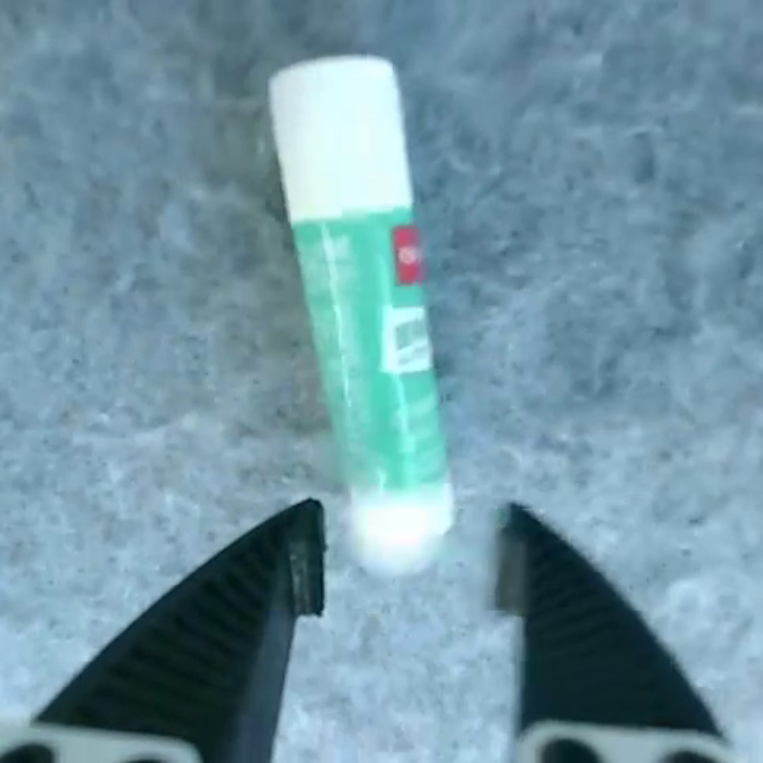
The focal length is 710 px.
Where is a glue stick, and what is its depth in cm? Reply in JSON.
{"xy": [337, 110], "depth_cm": 10.2}
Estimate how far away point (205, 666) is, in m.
0.09
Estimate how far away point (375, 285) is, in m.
0.11
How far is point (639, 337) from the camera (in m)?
0.14
